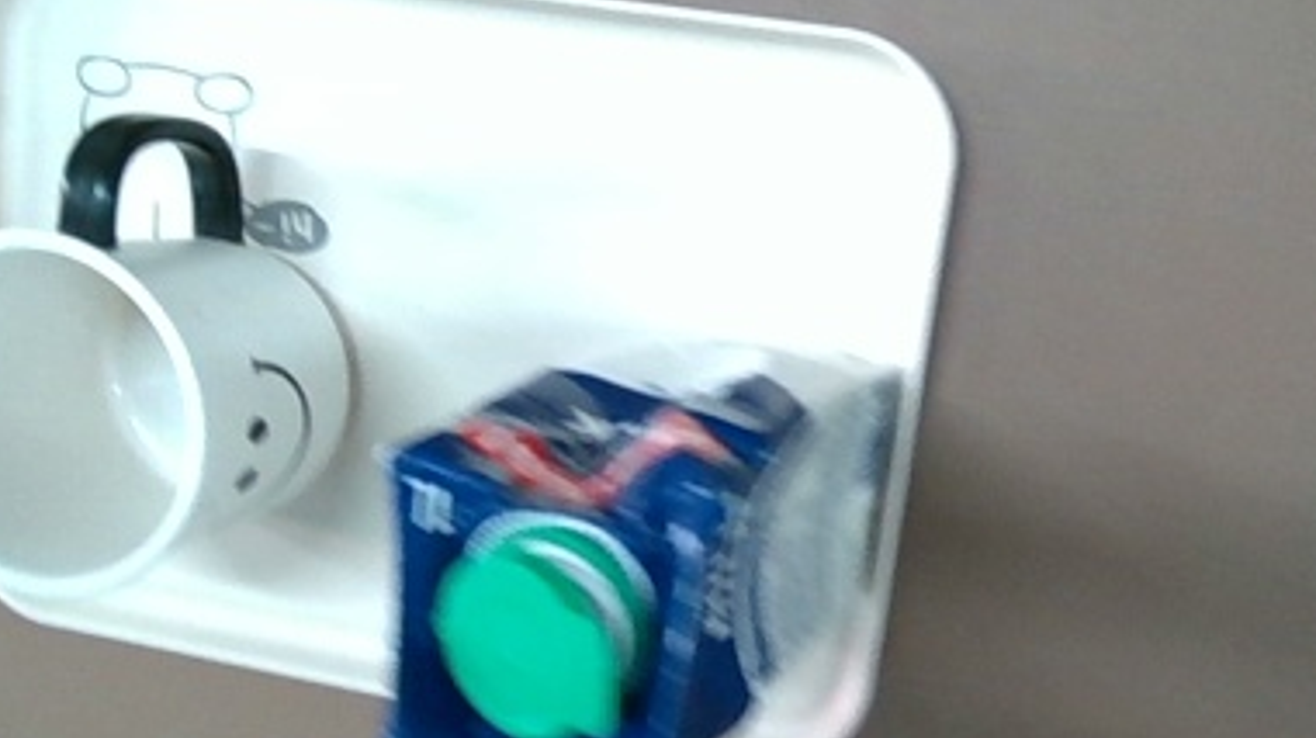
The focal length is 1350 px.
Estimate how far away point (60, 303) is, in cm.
38.5
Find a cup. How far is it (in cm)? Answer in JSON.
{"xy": [95, 400], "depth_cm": 41.4}
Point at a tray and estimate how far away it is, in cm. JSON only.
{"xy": [517, 181], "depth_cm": 40.0}
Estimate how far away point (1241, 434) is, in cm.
38.2
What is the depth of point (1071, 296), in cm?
38.3
